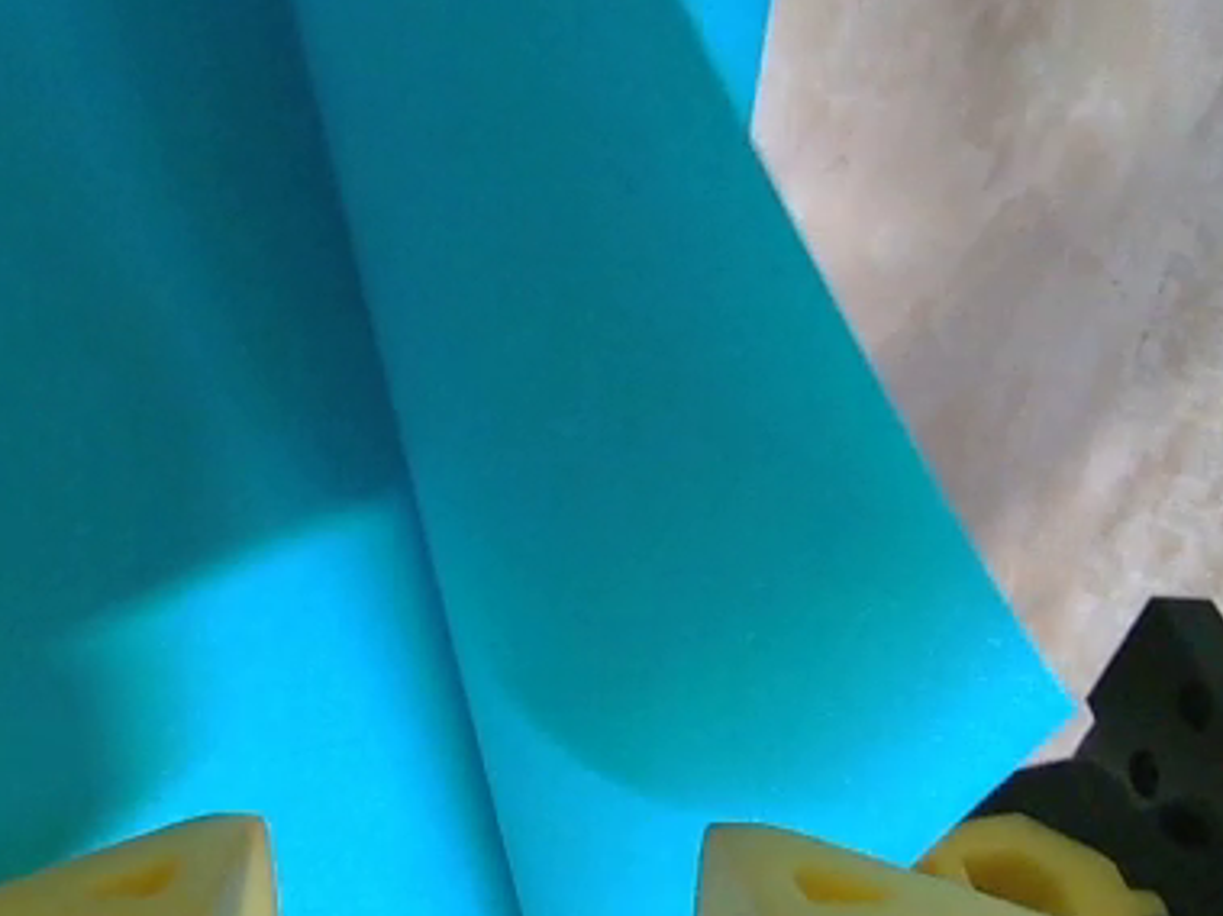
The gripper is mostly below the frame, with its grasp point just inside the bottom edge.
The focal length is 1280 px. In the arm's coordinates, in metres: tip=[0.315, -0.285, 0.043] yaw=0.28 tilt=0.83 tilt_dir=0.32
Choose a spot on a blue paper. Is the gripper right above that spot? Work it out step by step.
Blue paper: at (85, 546)
Where the gripper would land: (267, 733)
Gap right in the image ≈ -0.014 m
Gap up in the image ≈ 0.024 m
Image right, in the arm's axes = (cos(yaw), sin(yaw)) = (cos(0.28), sin(0.28)) = (0.961, 0.276)
Image up, in the arm's axes = (-sin(yaw), cos(yaw)) = (-0.276, 0.961)
Move = gap right × image right + gap up × image up = -0.014 × (0.961, 0.276) + 0.024 × (-0.276, 0.961) = (-0.020, 0.019) m
Target = tip + move = (0.315, -0.285) + (-0.020, 0.019) = (0.295, -0.266) m
Length of the move = √((-0.020)² + 0.019²) = 0.028 m
Lined up (within 0.02 m)? 0.028 ≥ 0.02, so no
